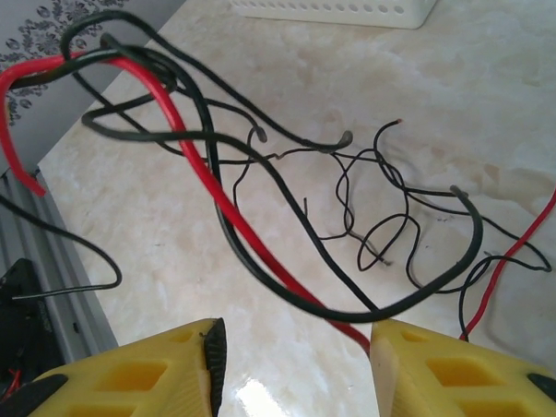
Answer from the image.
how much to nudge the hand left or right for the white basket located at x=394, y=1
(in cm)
right by 7.9 centimeters
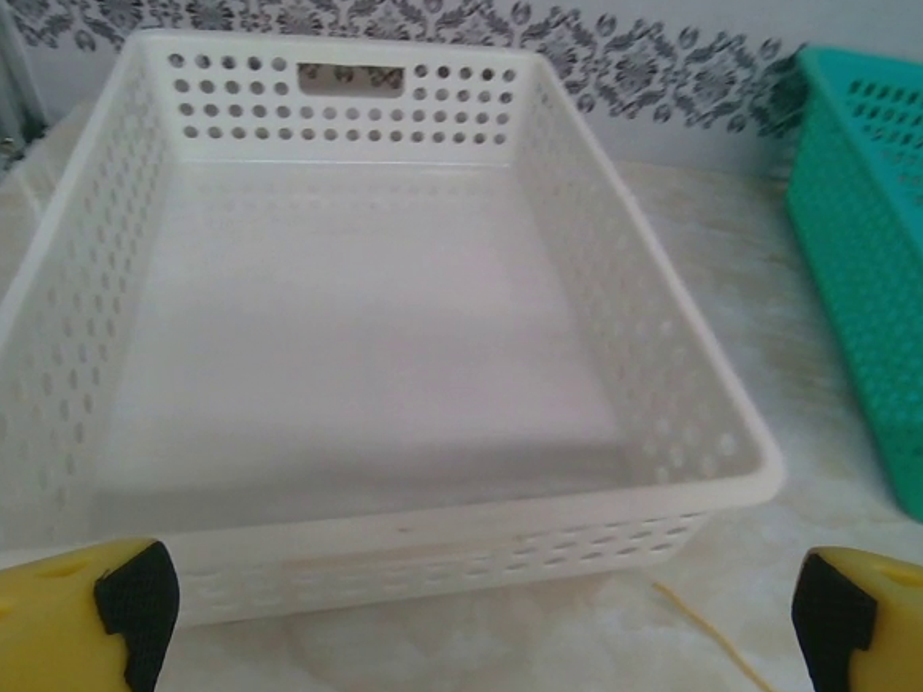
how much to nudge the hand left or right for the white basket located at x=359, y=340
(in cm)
left by 6.4 centimeters
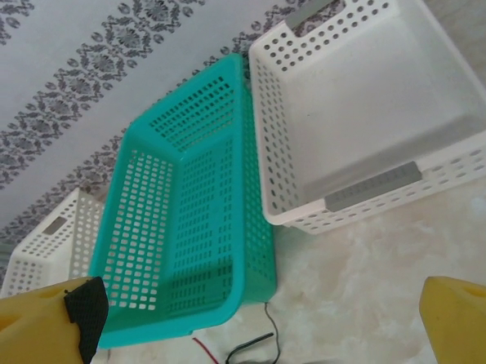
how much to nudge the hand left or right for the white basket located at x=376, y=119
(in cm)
right by 13.7 centimeters
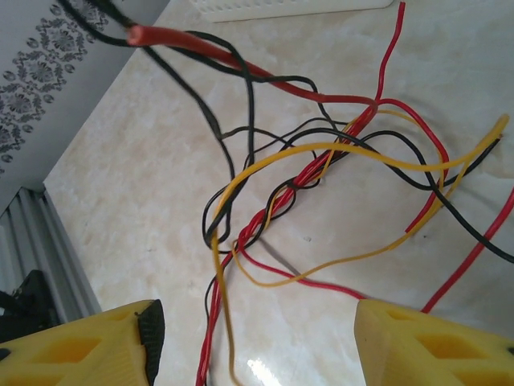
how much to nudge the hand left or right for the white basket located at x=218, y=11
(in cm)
left by 4.3 centimeters
